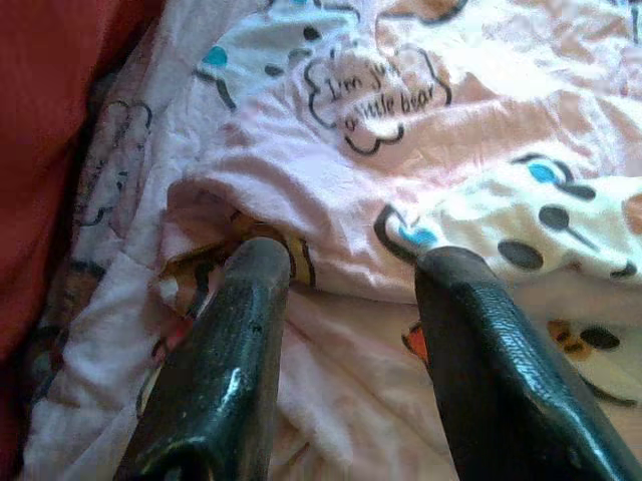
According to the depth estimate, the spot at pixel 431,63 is 39 cm from the camera.
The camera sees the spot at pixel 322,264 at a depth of 26 cm.
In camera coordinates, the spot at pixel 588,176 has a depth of 28 cm.
